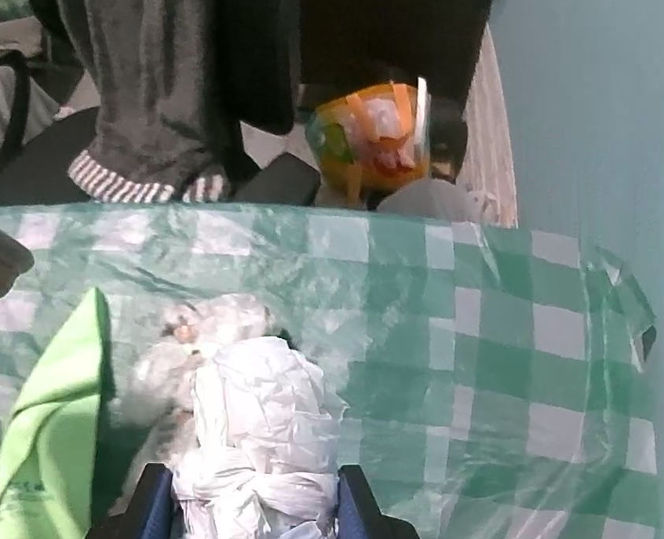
How distant is the knotted white plastic bag at <256, 478> from point <285, 380>?
(A) 2.4 cm
(B) 0.7 cm
(C) 4.5 cm
(D) 1.3 cm
Answer: A
How distant is point <662, 299> from the green checked cloth at <507, 353>?
(A) 30.3 cm
(B) 13.1 cm
(C) 19.9 cm
Answer: B
How distant is point <106, 361> from point <127, 4>?
(A) 19.8 cm
(B) 43.5 cm
Answer: B
How distant is point <279, 431> from point <89, 457>?
(A) 28.3 cm
(B) 17.6 cm
Answer: B
For this image, determine the depth of the green checked cloth at <507, 353>.
(A) 12.0 cm
(B) 56.4 cm
(C) 26.0 cm
(D) 5.5 cm
Answer: C
